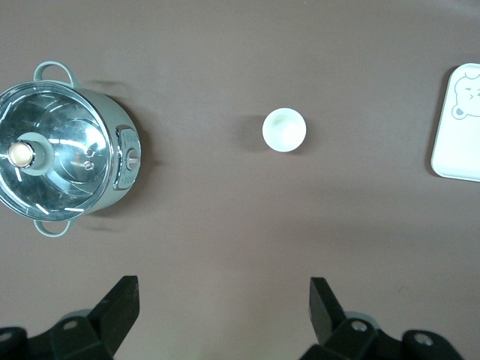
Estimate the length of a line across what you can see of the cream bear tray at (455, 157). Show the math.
Actual span ≈ 21.2 cm
Edges: (455, 70), (455, 178)
Apparent span = 178 - 70 = 108 px
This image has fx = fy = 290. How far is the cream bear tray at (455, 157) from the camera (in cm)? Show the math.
Distance = focal length * actual span / apparent span = 290 * 21.2 / 108 = 56.9 cm
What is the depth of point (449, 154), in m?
0.581
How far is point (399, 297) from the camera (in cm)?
63.2
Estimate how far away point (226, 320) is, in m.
0.663
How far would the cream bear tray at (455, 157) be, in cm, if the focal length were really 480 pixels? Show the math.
Distance = focal length * actual span / apparent span = 480 * 21.2 / 108 = 94.2 cm
